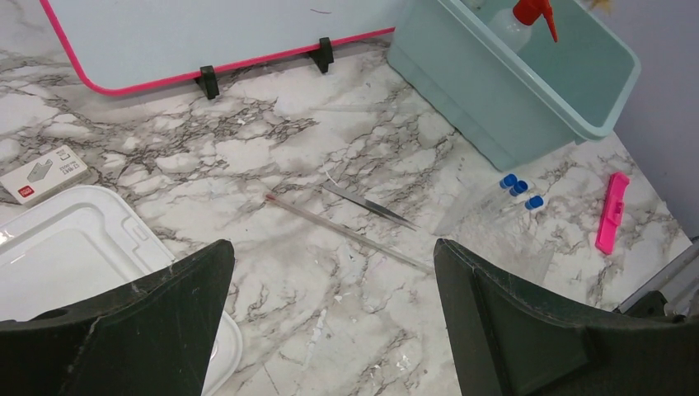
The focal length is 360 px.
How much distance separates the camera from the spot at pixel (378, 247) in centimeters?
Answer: 40.3 centimeters
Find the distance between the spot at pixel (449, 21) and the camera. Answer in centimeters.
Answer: 39.9 centimeters
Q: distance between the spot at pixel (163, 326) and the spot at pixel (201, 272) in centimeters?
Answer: 2.5 centimeters
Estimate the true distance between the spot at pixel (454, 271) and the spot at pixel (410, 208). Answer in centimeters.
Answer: 31.6 centimeters
